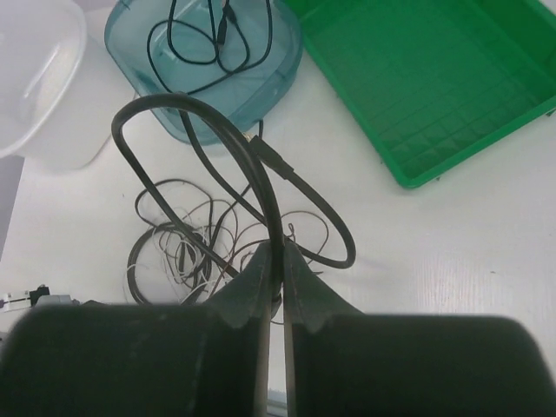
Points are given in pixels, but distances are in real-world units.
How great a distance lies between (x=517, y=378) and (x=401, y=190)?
0.455 meters

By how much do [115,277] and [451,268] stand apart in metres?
0.527

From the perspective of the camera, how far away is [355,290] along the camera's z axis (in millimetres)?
452

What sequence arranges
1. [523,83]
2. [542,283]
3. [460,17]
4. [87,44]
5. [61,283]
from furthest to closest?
[61,283], [87,44], [460,17], [523,83], [542,283]

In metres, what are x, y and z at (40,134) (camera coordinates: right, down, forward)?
(-0.376, -0.124, 0.529)

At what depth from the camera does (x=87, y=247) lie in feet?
2.032

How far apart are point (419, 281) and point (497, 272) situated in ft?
0.293

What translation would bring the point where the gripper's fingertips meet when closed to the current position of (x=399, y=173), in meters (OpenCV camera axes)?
(0.145, -0.065, 0.255)

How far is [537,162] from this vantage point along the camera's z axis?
1.355ft

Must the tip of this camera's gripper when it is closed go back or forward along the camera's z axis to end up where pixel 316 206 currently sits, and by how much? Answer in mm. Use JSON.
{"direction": "forward", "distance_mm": 342}

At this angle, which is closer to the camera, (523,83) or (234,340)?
(234,340)

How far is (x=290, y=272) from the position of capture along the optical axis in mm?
105

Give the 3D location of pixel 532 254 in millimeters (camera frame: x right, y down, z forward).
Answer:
(299, 48, 394)

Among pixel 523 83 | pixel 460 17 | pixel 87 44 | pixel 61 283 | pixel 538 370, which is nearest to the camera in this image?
pixel 538 370

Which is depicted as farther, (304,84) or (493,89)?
(304,84)

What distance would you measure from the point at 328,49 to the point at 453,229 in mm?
336

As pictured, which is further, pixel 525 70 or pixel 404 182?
pixel 525 70

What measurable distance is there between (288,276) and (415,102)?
1.493 feet

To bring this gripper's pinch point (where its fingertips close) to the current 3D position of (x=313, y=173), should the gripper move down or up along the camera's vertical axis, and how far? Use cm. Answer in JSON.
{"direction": "up", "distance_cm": 7.7}

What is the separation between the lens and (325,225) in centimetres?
48.4

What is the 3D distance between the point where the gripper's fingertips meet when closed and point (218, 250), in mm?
395

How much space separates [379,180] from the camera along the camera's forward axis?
472mm

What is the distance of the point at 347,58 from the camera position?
1.728ft

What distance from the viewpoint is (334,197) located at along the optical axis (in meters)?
0.488

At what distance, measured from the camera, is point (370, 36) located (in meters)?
0.522

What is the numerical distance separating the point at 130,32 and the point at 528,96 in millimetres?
654

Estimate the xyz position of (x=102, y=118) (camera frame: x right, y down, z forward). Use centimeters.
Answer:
(-32.0, -17.1, 61.0)
